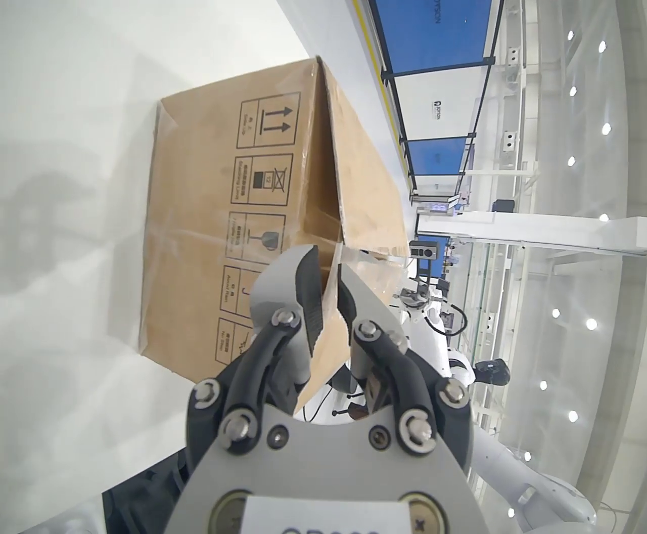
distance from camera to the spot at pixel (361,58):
6.8 ft
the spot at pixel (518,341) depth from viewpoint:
16.6 ft
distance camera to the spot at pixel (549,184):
15.0 ft
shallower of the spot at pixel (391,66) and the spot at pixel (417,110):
the spot at pixel (391,66)
